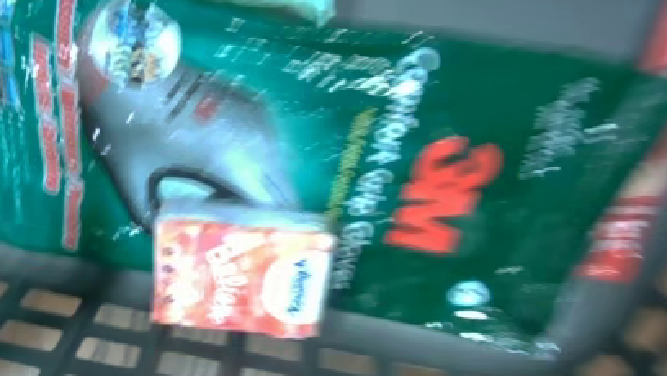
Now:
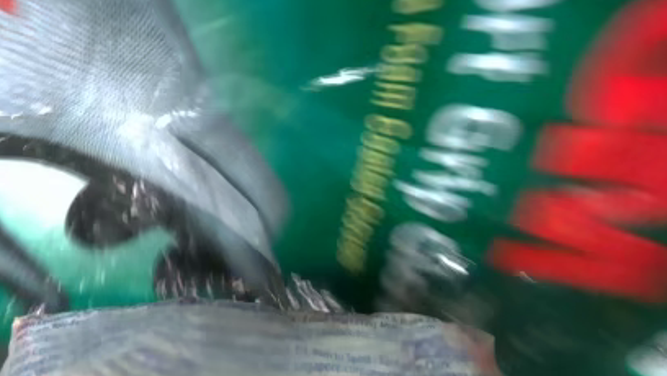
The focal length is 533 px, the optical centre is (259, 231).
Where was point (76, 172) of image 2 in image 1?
[209, 186]
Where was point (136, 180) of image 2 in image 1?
[235, 194]
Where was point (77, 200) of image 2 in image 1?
[206, 201]
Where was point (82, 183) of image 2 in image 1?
[211, 191]
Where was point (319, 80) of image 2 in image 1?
[317, 161]
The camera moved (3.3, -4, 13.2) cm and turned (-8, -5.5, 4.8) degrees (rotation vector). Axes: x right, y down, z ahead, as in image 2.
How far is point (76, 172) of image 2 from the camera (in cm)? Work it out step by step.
Match in image 1: (209, 186)
Lens distortion: small
With the camera's turn undone = (209, 186) rotated by (8, 5.5, -4.8) degrees = (253, 112)
Disparity in x = 253 − 76 = 177 px
Pixels from centre = 253 − 259 = -6 px
Depth = (focal length × move right − pixels from centre × move ahead) / disparity = (533 × 3.3 − (-6) × 13.2) / 177 = (1758.9 − (-79.2)) / 177 = 1838.1 / 177 = 10.4 cm
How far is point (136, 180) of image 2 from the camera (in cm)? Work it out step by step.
Match in image 1: (235, 194)
Lens distortion: small
With the camera's turn undone = (235, 194) rotated by (8, 5.5, -4.8) degrees = (280, 118)
Disparity in x = 280 − 136 = 144 px
Pixels from centre = 280 − 259 = 21 px
Depth = (focal length × move right − pixels from centre × move ahead) / disparity = (533 × 3.3 − 21 × 13.2) / 144 = (1758.9 − 277.2) / 144 = 1481.7 / 144 = 10.3 cm
